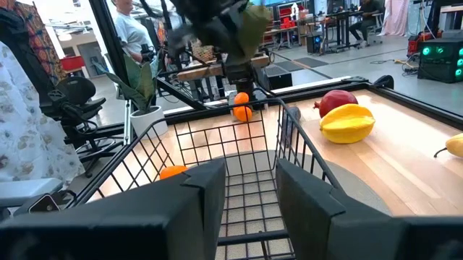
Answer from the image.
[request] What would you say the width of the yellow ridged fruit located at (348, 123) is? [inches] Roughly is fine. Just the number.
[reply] 4
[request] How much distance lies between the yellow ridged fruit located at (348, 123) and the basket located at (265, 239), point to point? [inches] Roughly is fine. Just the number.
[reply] 14
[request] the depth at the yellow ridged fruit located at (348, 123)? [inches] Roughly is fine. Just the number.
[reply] 17
